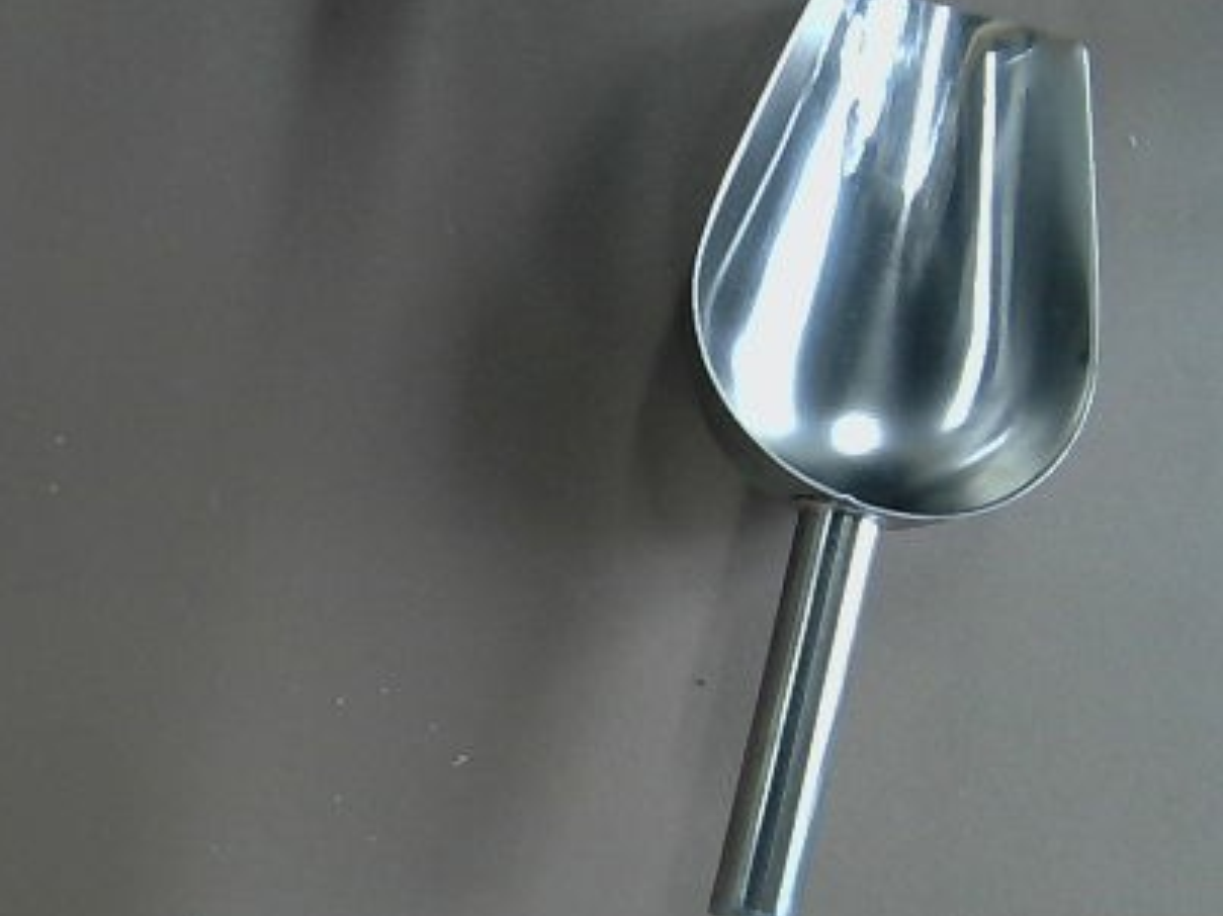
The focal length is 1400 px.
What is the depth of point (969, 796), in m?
0.357
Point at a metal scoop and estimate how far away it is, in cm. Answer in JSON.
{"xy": [896, 256], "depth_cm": 34.2}
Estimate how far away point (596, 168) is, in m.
0.359
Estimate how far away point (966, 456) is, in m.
0.329
